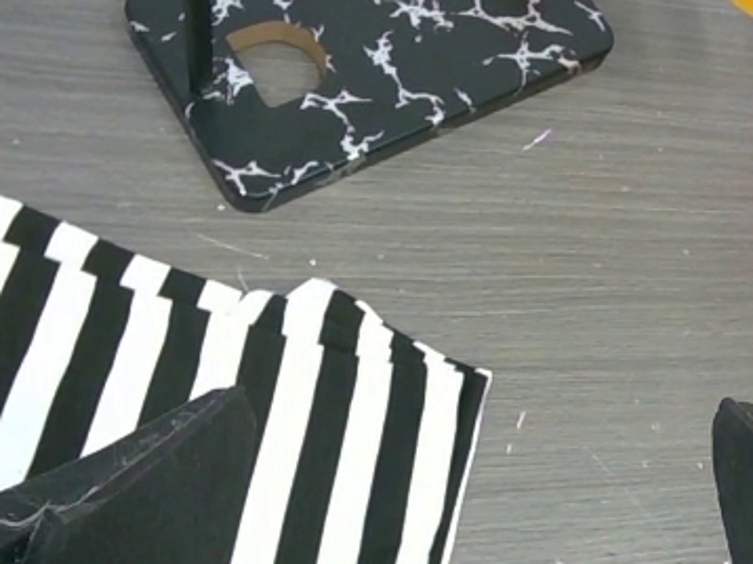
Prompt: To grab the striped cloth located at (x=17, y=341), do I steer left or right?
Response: Left

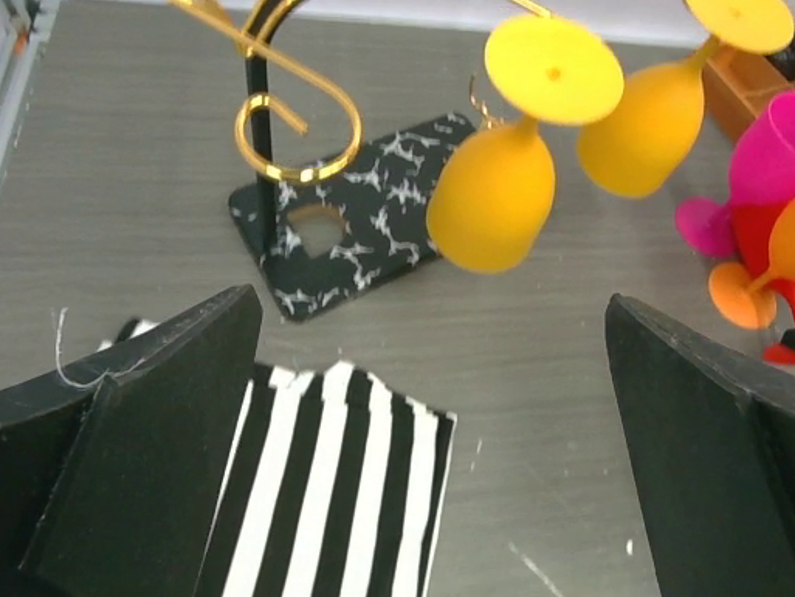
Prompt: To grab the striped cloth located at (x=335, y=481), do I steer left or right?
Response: Left

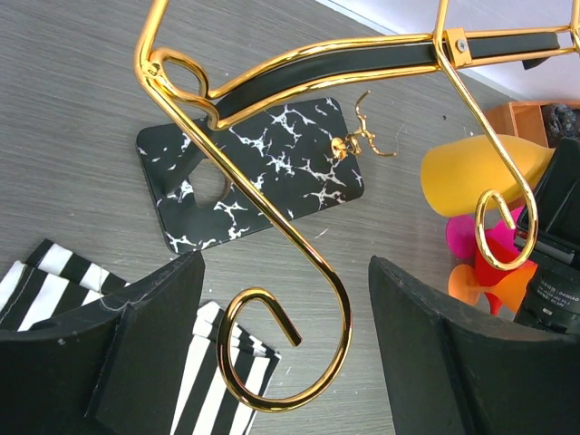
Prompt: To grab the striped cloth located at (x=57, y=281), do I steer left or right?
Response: Left

